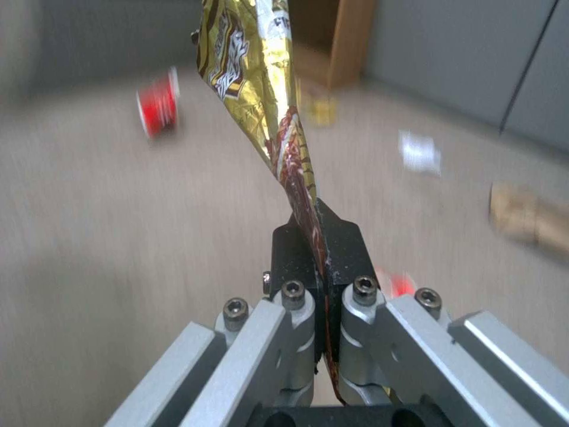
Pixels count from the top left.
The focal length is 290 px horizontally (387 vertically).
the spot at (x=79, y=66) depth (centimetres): 65.5
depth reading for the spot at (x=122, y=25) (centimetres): 68.8
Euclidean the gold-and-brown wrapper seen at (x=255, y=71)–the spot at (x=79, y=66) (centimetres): 73.4
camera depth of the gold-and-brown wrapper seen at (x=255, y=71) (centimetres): 12.4
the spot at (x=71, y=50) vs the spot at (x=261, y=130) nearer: spot at (x=261, y=130)
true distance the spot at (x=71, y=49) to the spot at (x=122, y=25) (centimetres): 12.0
